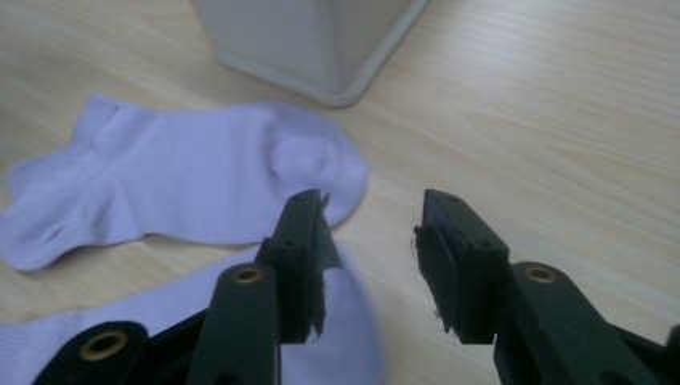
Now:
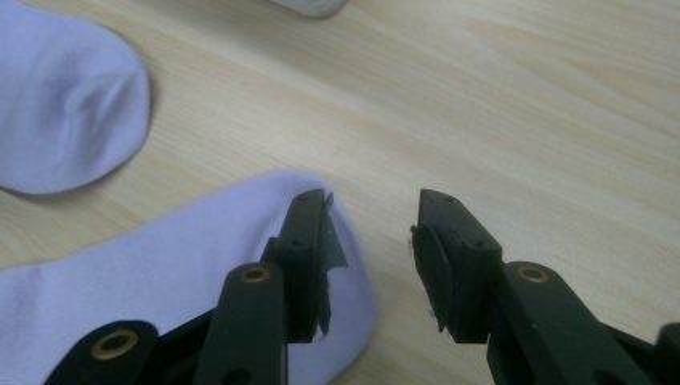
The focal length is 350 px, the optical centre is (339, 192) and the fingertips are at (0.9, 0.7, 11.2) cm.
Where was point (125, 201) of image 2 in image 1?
[164, 257]
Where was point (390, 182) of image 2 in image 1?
[398, 248]
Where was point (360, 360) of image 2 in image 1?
out of view
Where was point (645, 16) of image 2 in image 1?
[618, 114]
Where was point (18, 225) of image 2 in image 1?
[69, 276]
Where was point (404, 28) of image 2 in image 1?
[412, 117]
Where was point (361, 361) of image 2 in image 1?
out of view
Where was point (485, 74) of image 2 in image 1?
[481, 157]
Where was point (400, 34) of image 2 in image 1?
[408, 123]
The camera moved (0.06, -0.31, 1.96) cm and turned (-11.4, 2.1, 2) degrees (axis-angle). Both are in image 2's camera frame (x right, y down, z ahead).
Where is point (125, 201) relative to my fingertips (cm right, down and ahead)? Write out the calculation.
Match in image 1: (164, 257)
Lens distortion: small
Without the rotation = (164, 257) rotated by (11.4, -2.1, -2) degrees = (152, 193)
Disparity in x = 152 − 125 = 27 px
Pixels from centre = 152 − 339 = -187 px
Depth = (focal length × move right − pixels from centre × move ahead) ÷ disparity = (350 × 0.06 − (-187) × 1.96) ÷ 27 = (21 − (-366.52)) ÷ 27 = 387.52 ÷ 27 = 14.4 cm
Right of the camera = (x − centre x) × depth ÷ focal length = (125 − 339) × 14.4 ÷ 350 = -8.8 cm
Down from the camera = (y − centre y) × depth ÷ focal length = (201 − 192) × 14.4 ÷ 350 = 0.4 cm
Offset = (right, down, depth) − fingertips = (-8.8, 0.4, 14.4) − (0.9, 0.7, 11.2) = (-9.7, -0.3, 3.2) cm
Between the fingers? no
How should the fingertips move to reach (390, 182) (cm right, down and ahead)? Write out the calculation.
Match in image 1: (398, 248)
Lens distortion: small
Without the rotation = (398, 248) rotated by (11.4, -2.1, -2) degrees = (385, 176)
Disparity in y = 176 − 182 = -6 px, too small to triangulate
Depth ≈ 14.1 cm
Right of the camera = (x − centre x) × depth ÷ focal length = (390 − 339) × 14.1 ÷ 350 = 2.1 cm
Down from the camera = (y − centre y) × depth ÷ focal length = (182 − 192) × 14.1 ÷ 350 = -0.4 cm
Offset = (right, down, depth) − fingertips = (2.1, -0.4, 14.1) − (0.9, 0.7, 11.2) = (1.2, -1.1, 2.9) cm
Between the fingers? no
